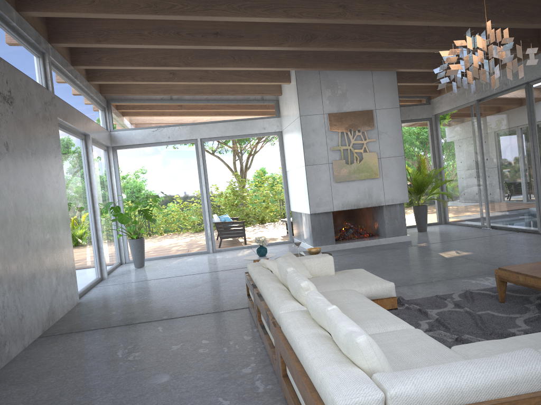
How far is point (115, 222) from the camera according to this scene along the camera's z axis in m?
10.6

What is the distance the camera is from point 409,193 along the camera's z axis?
10860 mm

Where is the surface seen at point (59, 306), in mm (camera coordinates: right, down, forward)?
(-2648, 1303, 5879)

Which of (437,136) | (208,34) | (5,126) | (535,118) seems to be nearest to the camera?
(5,126)

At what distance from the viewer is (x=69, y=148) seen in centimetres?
760

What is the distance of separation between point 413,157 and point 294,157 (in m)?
3.46

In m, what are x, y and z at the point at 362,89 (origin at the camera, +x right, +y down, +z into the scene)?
(1.82, -2.23, 9.23)

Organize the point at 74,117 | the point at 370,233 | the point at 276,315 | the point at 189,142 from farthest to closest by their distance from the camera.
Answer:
the point at 189,142, the point at 370,233, the point at 74,117, the point at 276,315

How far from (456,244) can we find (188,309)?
507cm

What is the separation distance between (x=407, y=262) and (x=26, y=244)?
5164mm

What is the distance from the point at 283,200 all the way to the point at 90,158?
453cm

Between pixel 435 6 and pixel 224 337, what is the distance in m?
5.10

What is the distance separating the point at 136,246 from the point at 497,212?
7501 mm

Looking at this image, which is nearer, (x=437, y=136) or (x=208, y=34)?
(x=208, y=34)

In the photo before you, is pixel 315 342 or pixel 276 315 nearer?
pixel 315 342

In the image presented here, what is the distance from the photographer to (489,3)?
21.0 ft

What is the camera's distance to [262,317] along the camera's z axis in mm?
4081

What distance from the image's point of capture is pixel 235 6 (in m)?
5.92

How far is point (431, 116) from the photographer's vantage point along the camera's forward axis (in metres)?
11.7

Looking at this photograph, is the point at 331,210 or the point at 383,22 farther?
the point at 331,210

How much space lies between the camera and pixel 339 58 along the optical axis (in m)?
8.53

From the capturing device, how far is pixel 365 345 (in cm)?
199

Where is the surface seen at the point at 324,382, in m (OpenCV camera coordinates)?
(0.22, 0.74, 1.93)
